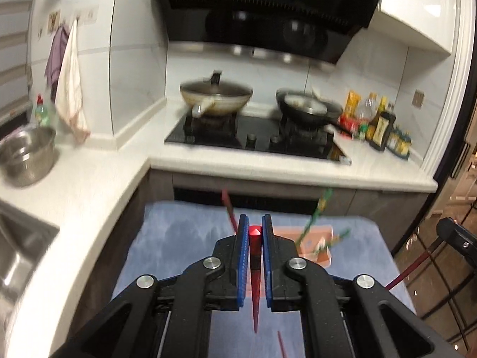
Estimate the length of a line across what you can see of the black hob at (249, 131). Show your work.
Real size ≈ 71.3 cm
Edges: (176, 124), (333, 140)
Apparent size = √((333 - 176)² + (140 - 124)²) = 158 px
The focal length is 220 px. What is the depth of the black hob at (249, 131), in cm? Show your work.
Depth = focal length · real size / apparent size = 220 · 71.3 / 158 = 99.3 cm
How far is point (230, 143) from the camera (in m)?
0.835
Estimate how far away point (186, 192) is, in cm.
77.6
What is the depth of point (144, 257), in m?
0.420
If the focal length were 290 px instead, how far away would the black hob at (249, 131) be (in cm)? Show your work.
Depth = focal length · real size / apparent size = 290 · 71.3 / 158 = 130.9 cm
